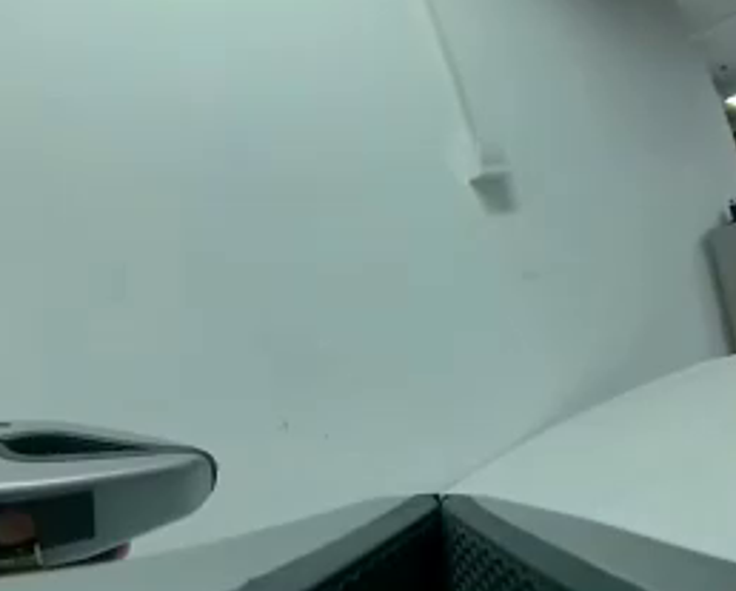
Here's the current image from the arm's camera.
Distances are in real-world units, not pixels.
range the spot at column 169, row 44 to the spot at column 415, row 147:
18 in
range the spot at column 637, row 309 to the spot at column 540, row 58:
29 in
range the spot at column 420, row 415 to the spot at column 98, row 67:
30 in
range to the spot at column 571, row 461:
26 in
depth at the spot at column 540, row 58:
40 in
